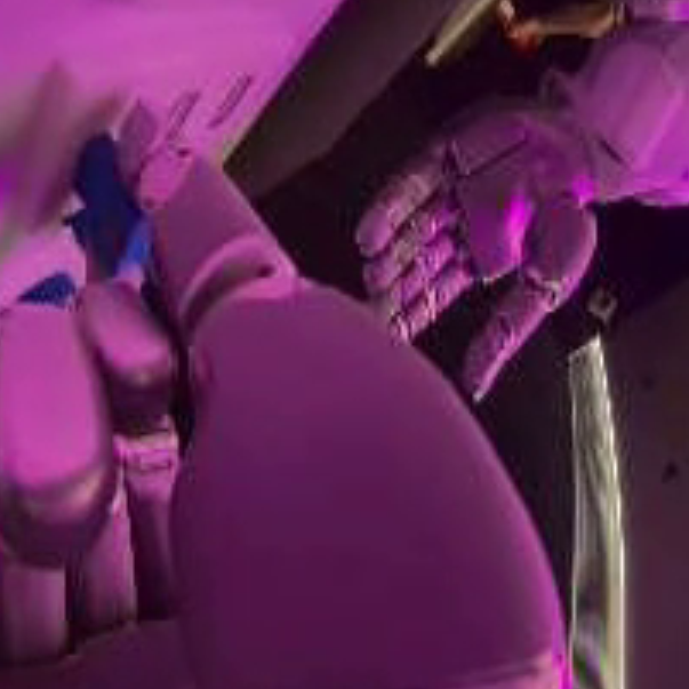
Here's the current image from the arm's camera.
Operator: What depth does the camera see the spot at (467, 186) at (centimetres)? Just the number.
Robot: 29.5
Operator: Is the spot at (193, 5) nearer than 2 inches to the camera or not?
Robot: No
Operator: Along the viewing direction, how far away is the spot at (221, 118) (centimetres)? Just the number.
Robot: 18.9
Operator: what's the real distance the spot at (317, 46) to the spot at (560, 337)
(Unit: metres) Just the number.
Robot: 2.713
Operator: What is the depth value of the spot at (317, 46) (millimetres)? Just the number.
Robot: 243
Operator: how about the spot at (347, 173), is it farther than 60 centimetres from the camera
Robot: Yes
